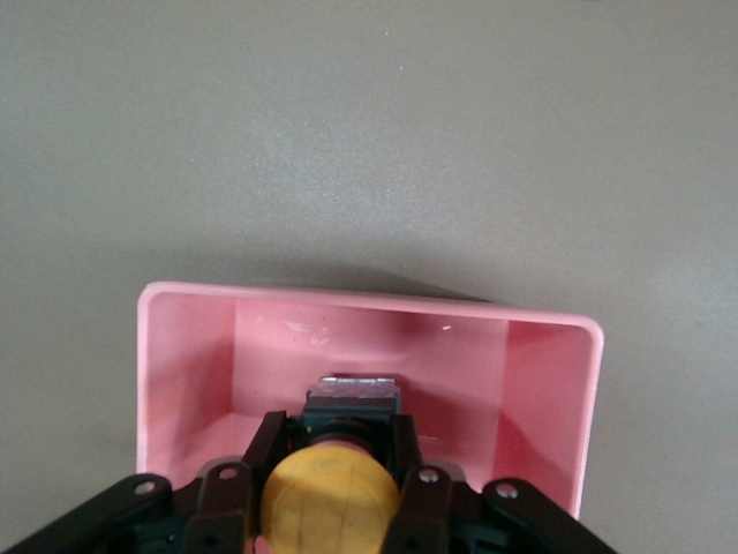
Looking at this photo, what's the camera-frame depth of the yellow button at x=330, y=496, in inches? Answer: ~4.6 inches.
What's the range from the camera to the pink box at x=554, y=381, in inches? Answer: ~6.6 inches.
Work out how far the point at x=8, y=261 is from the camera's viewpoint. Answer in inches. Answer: ~8.2 inches.
